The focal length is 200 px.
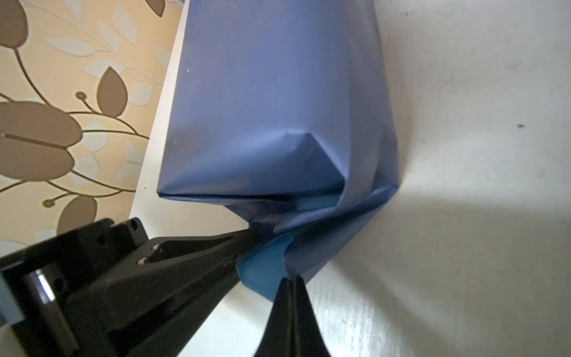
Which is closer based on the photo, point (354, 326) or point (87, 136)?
point (354, 326)

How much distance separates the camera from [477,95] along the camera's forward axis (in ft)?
0.30

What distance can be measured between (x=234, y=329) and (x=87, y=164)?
1.824 ft

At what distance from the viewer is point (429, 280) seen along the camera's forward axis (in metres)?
0.09

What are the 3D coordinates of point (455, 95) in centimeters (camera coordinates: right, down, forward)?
(8.0, -3.6, 9.8)

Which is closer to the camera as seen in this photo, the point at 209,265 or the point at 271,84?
the point at 271,84

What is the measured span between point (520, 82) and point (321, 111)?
0.299 feet

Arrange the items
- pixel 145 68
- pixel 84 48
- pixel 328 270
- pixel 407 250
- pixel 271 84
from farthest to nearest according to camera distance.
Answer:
pixel 145 68 > pixel 84 48 > pixel 328 270 > pixel 407 250 > pixel 271 84

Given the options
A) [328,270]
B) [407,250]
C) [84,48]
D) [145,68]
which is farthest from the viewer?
[145,68]

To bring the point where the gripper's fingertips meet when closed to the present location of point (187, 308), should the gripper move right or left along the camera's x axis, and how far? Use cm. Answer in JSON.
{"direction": "left", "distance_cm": 5.5}

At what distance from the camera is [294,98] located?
6.3 centimetres

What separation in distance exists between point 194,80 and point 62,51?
580mm

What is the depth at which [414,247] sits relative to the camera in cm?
9.9

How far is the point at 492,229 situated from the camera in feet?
0.27

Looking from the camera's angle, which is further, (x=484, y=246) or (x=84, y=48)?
(x=84, y=48)

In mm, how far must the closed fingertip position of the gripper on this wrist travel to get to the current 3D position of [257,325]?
89

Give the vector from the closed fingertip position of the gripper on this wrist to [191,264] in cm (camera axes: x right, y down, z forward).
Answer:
(-5.5, -0.3, 1.6)

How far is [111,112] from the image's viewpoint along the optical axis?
1.643ft

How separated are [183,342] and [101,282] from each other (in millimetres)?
48

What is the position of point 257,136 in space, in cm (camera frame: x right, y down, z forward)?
(-1.2, -1.2, 6.9)

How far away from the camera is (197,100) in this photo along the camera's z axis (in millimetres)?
111

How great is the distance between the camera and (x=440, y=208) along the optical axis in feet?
0.31

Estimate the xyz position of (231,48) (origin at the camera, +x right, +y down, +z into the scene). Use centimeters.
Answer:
(-3.0, -5.7, 9.8)

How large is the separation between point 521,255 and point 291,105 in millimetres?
101

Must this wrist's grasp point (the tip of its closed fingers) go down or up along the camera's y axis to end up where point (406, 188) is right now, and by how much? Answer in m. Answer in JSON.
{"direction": "up", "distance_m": 0.043}

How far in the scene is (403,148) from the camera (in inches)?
4.30
